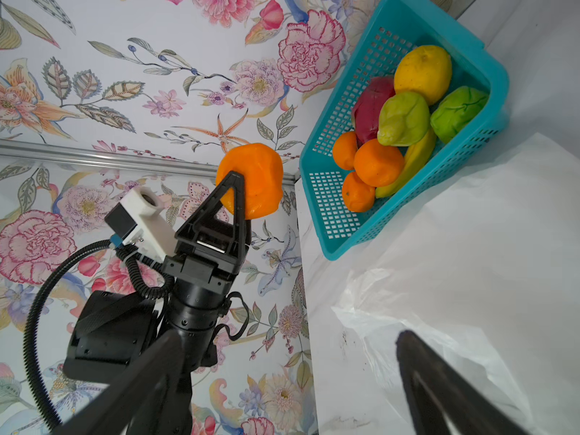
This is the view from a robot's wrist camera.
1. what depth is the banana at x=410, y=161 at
15.4 inches.
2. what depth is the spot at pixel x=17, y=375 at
20.0 inches.
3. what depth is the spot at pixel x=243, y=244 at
9.3 inches.
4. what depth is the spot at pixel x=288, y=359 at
29.6 inches.
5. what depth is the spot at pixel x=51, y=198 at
24.0 inches.
